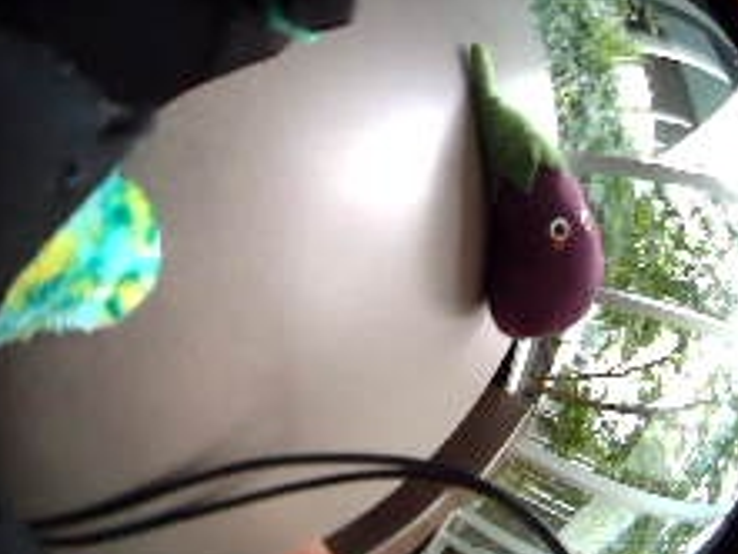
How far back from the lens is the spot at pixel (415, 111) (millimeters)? 106 mm
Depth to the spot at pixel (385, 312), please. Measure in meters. 0.121 m
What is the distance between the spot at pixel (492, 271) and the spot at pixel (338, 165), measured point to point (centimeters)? 15.0 cm
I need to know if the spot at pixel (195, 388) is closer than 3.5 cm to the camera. Nope
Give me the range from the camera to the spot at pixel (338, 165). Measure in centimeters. 8.6 cm
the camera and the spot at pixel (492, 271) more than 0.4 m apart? Nope
